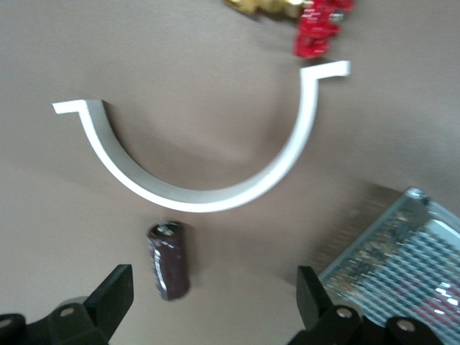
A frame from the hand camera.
If the left and right halves of the photo were swapped, would the white curved bracket end up in the left half?
Options: no | yes
Answer: no
To get the white curved bracket more centred, should the arm rotate the camera a bit right?
Options: yes | no
Answer: no
Coming at the dark brown electrolytic capacitor from the side opposite the gripper: is that from the right or left in the image?
Options: left | right
Answer: left
